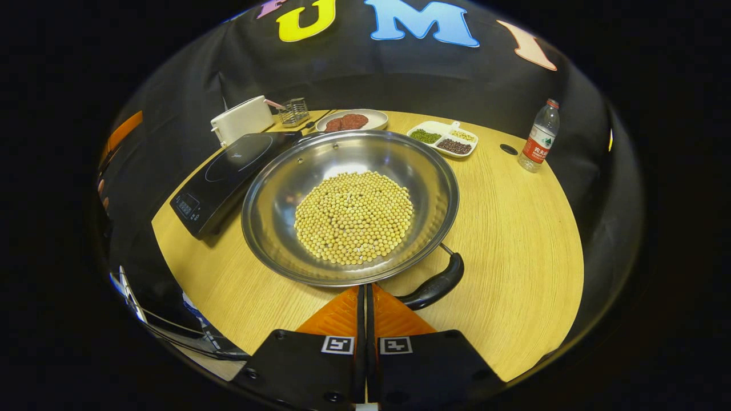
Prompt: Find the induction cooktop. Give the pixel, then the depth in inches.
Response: column 228, row 171, 12.1 inches

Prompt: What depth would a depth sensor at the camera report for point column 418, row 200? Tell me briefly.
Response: Point column 418, row 200 is at a depth of 9.3 inches.

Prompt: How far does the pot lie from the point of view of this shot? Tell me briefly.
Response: The depth of the pot is 9.4 inches.

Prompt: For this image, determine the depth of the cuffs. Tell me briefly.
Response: I'd need a view that shows the cuffs, and this one doesn't.

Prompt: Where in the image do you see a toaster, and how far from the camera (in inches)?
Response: column 243, row 119, 17.8 inches

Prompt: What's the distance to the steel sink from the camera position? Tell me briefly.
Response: I can't spot any steel sink.

